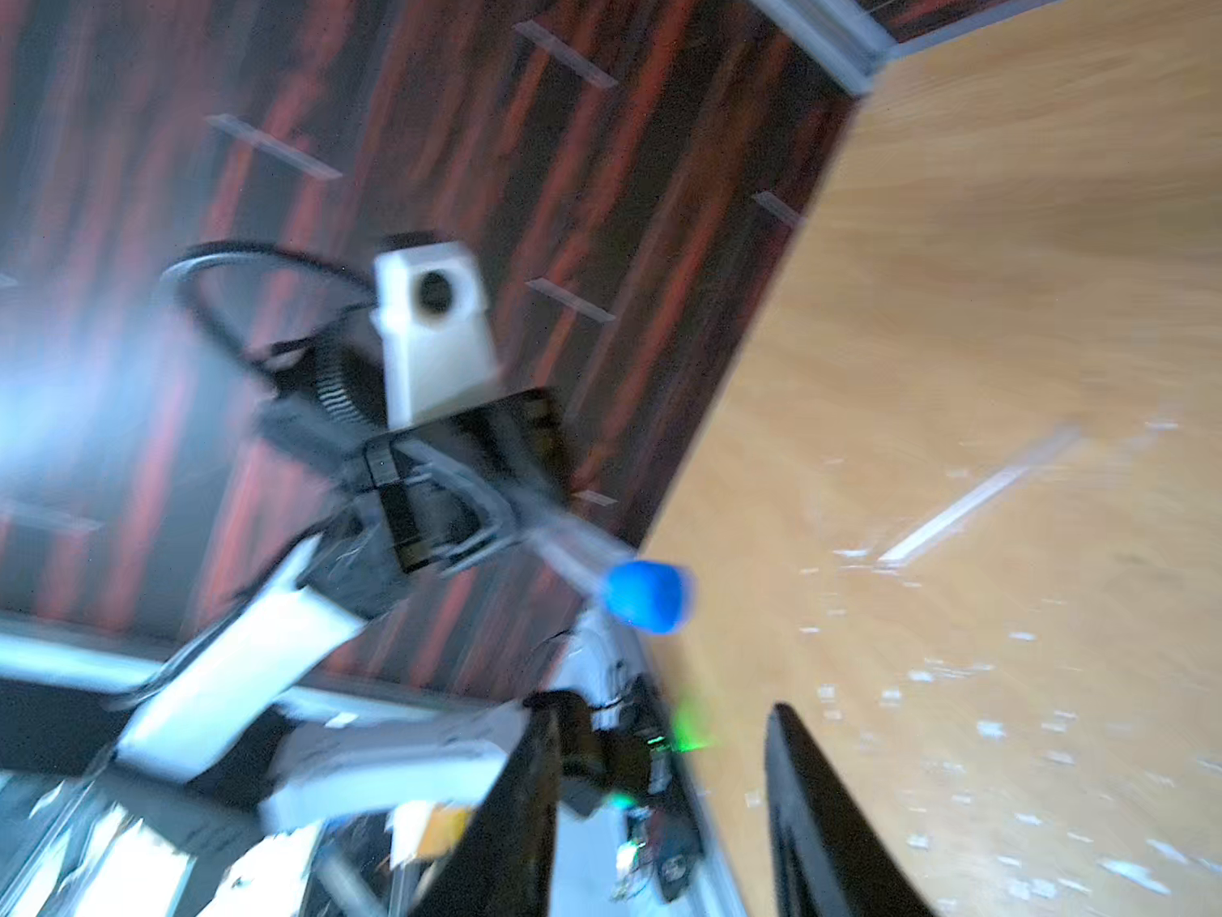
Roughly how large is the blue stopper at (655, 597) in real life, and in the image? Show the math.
Real size ≈ 2.3 cm
Edge pixels: (604, 587), (689, 604)
Size in the image = √((689 - 604)² + (604 - 587)²) = 87 px
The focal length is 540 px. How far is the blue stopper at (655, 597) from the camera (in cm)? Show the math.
Depth = focal length × real size / size in the image = 540 × 2.3 / 87 = 14.3 cm
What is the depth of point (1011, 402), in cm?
37.0
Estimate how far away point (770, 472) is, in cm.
57.9
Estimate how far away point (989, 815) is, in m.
0.301
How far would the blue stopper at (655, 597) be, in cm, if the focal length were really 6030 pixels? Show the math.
Depth = focal length × real size / size in the image = 6030 × 2.3 / 87 = 159.4 cm
